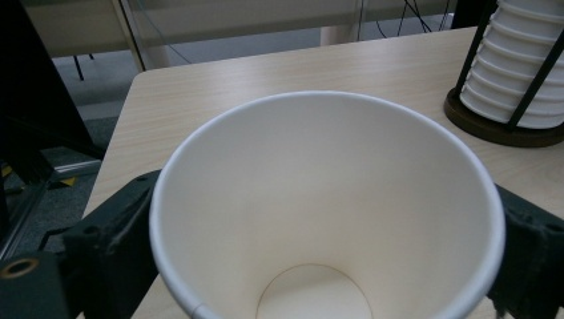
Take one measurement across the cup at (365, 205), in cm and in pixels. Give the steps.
True size: about 7.9 cm
Edge pixels: (152, 205), (502, 205)
Size in pixels = 502 - 152 = 350 px
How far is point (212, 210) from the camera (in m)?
0.09
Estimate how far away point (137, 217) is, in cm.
6.9
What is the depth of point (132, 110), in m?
0.32
